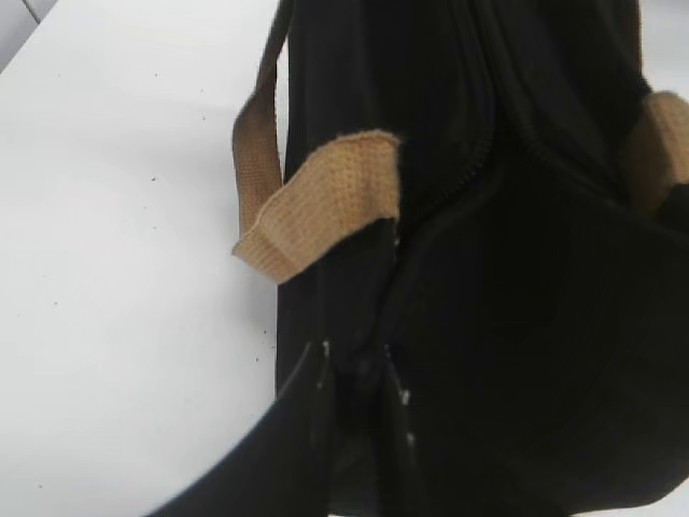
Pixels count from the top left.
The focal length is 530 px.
Q: How much distance separates the camera from the spot at (160, 121) in centimetres? Just the number.
A: 39.5
Q: In the actual world, the spot at (167, 488) is how far from the spot at (47, 109) in centimetres? Just the number.
A: 30.1
Q: Given the spot at (207, 255) and the spot at (47, 109), return the one closer to the camera.
A: spot at (207, 255)
Q: Depth reading at the spot at (167, 488) in centimetres? Just the number.
A: 27.1
Q: How far is the spot at (207, 255) from the spot at (84, 105) in centimetres? Just the number.
A: 17.7
